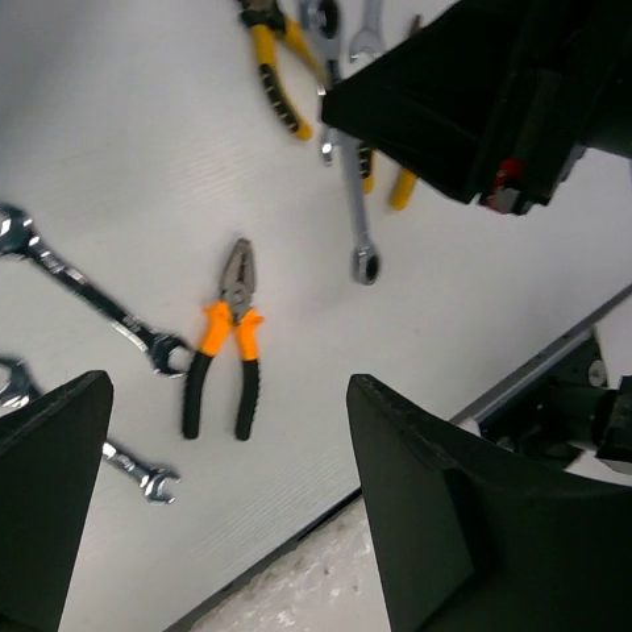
A person stands opposite the camera, facing it. Is 'reach right from the orange pliers @ (232, 312)' the right advice for getting the silver wrench @ (328, 45)?
no

If you slide a sheet of paper down over the printed photo from its top edge, which of the silver wrench @ (328, 45) or the orange pliers @ (232, 312) gets hidden first?
the silver wrench

